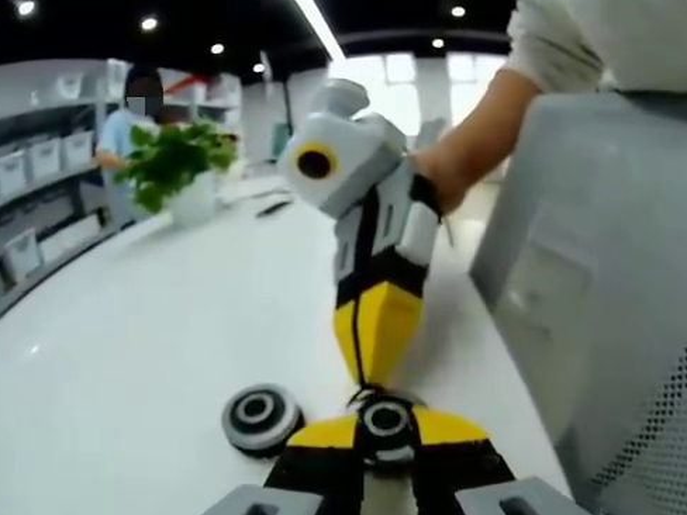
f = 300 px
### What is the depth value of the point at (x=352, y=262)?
The point at (x=352, y=262) sits about 186 mm away.

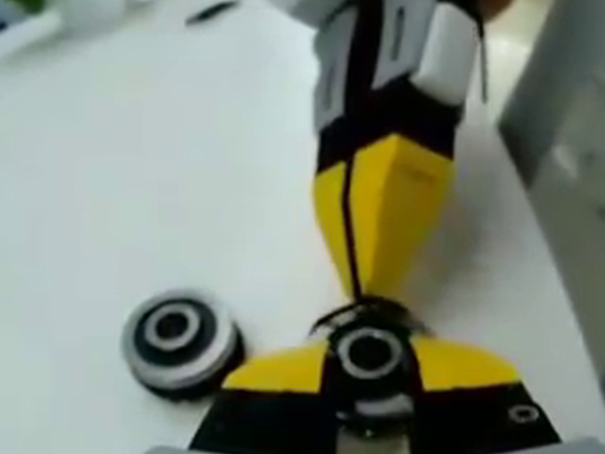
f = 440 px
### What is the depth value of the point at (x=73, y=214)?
The point at (x=73, y=214) sits about 238 mm away.

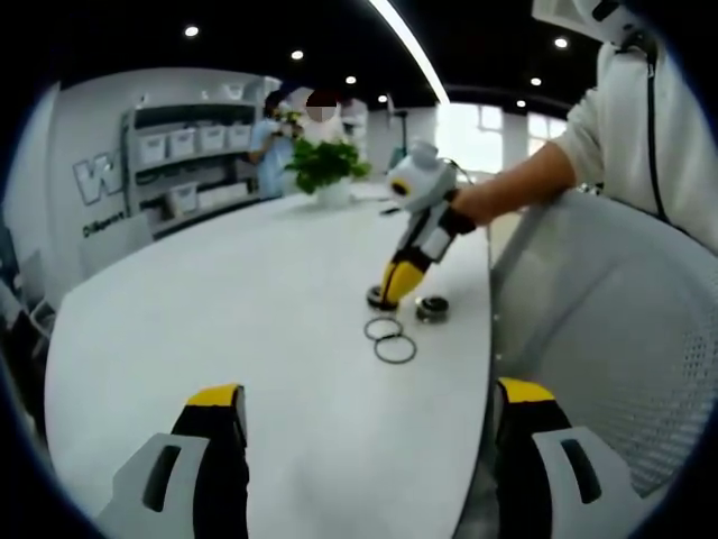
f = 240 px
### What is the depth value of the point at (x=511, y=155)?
The point at (x=511, y=155) sits about 3875 mm away.

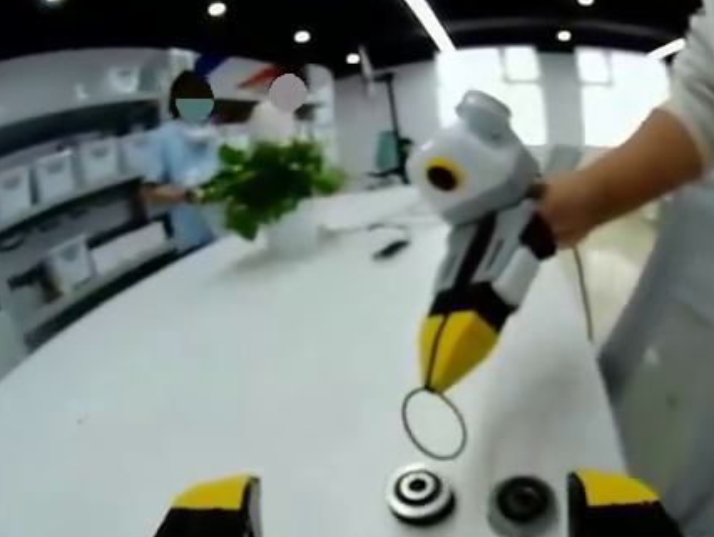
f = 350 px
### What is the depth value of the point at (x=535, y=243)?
The point at (x=535, y=243) sits about 200 mm away.

